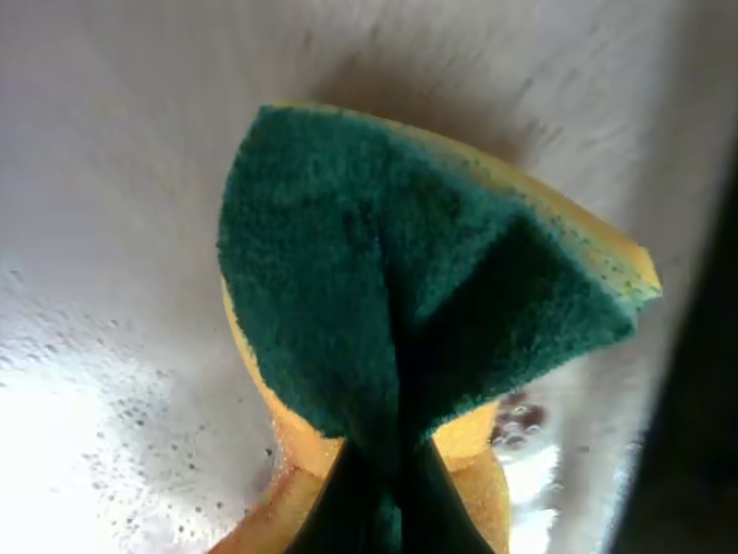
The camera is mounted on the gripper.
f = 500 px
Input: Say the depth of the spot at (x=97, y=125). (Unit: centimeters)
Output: 9.6
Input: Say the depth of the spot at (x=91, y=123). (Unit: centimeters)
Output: 9.6
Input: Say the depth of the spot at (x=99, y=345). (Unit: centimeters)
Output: 10.6
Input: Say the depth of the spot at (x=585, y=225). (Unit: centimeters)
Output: 8.9
